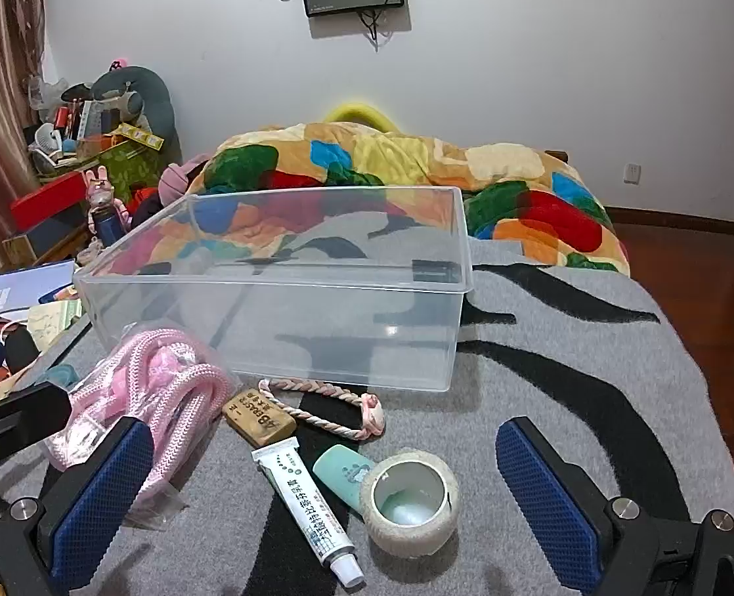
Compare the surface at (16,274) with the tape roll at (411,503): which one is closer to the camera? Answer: The tape roll at (411,503).
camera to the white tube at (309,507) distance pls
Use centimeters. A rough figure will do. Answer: Around 16 cm.
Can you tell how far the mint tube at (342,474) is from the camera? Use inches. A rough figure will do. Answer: Around 7 in.
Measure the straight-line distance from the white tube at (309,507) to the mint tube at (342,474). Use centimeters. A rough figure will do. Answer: Around 2 cm.
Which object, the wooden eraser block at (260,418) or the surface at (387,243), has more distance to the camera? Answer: The surface at (387,243).
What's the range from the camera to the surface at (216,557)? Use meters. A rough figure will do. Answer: Around 0.14 m.
